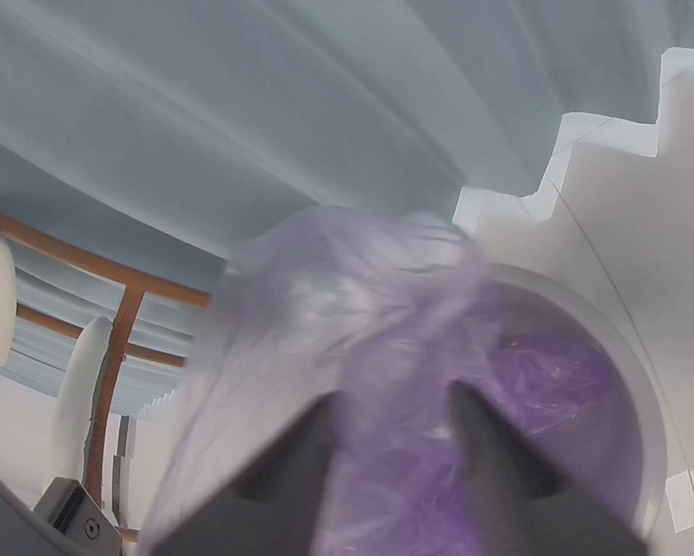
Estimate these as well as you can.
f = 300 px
Q1. what depth is the spot at pixel 493,46 at
Measure in millimetres. Digits only.
A1. 209

Q2. what is the distance from camera to the spot at pixel 322,27 minus the distance to the spot at pixel 483,7
Measure in millimetres. Digits only.
A2. 43

Q3. Of the spot at pixel 440,97 and the spot at pixel 128,296, which one is farther from the camera?
A3. spot at pixel 128,296

Q4. Give the depth of the spot at pixel 216,113 relative to the camera. Measure in millimetres. Digits only.
A4. 243

Q5. depth from camera for the spot at pixel 478,42
Measure in millimetres. Digits only.
A5. 202

Q6. Estimate the distance that separates the spot at pixel 493,46 and the spot at pixel 483,7. Measure in millimetres. Digits only.
A6. 38

